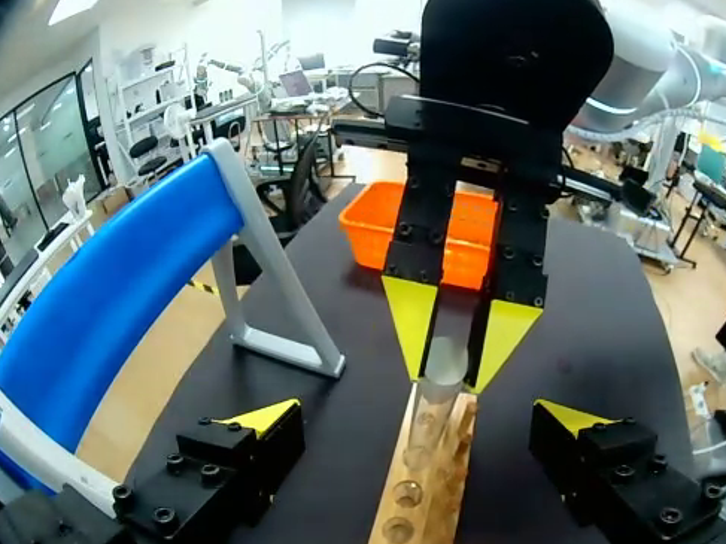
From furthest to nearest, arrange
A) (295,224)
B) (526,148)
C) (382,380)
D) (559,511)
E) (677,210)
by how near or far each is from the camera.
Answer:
(677,210), (295,224), (382,380), (559,511), (526,148)

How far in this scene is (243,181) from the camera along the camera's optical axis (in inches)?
9.25

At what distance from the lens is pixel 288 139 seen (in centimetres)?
259.5

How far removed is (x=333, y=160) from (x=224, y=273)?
277.7 centimetres

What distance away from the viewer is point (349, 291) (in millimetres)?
473

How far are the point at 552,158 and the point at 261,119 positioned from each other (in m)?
1.986

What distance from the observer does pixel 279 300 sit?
47.1 cm

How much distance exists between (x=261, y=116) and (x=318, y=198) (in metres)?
0.944

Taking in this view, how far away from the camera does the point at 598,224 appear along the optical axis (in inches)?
69.69

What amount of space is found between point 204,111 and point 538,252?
3335mm

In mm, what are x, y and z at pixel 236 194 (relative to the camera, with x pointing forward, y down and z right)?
(233, -62, -102)

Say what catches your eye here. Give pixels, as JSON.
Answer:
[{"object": "tube", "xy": [439, 391]}]

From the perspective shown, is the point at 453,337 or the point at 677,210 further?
the point at 677,210

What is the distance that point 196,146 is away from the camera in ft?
8.856

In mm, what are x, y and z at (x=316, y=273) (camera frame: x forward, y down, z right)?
(512, 2, -75)

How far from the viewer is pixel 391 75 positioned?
3.393 meters

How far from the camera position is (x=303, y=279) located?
50.2 cm

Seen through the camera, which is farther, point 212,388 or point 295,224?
point 295,224
